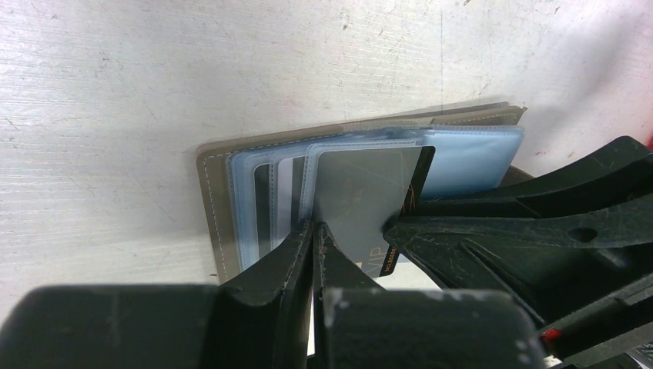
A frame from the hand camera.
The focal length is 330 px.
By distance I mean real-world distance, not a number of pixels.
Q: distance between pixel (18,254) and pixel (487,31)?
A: Close to 19.7 centimeters.
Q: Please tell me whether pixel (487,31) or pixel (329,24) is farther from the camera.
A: Pixel (487,31), it's more distant.
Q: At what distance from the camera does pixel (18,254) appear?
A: I'd estimate 11.4 centimeters.
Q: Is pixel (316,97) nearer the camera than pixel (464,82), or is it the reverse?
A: Going with pixel (316,97).
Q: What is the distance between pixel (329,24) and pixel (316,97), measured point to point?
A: I'd say 2.5 centimeters.
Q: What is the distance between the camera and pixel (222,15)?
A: The depth is 9.5 centimeters.
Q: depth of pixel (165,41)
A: Roughly 9.3 centimeters.
